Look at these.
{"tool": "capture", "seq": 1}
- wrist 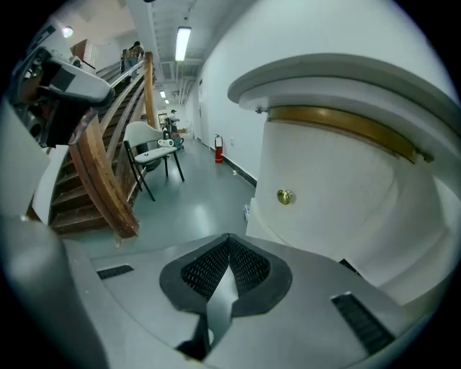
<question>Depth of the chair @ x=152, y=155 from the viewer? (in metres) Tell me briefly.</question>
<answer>Around 0.833 meters.</answer>
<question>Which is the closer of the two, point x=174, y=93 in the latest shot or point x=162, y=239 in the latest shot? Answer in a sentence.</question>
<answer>I'd say point x=162, y=239 in the latest shot.</answer>
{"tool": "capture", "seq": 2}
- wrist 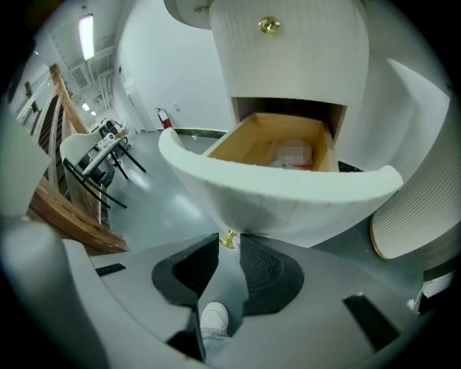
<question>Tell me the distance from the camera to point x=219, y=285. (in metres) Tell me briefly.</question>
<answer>About 0.310 meters from the camera.</answer>
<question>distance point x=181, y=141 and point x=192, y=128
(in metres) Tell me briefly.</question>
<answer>Straight line: 0.206 meters.</answer>
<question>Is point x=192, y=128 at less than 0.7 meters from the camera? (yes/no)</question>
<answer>no</answer>
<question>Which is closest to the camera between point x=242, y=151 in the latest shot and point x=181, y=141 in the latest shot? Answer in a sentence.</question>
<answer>That's point x=242, y=151 in the latest shot.</answer>
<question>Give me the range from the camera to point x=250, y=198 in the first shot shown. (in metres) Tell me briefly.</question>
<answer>Roughly 1.051 meters.</answer>
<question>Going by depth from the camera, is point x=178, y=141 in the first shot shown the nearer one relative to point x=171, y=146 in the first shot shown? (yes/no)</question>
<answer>no</answer>
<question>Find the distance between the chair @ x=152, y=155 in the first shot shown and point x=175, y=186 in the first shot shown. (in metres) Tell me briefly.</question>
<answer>Close to 0.463 meters.</answer>
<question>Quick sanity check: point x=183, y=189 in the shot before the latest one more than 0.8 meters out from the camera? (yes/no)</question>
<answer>yes</answer>
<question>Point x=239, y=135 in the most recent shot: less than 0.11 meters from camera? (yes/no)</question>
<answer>no</answer>
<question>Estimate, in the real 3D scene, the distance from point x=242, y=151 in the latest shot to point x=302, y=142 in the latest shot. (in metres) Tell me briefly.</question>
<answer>Best guess: 0.179 meters.</answer>
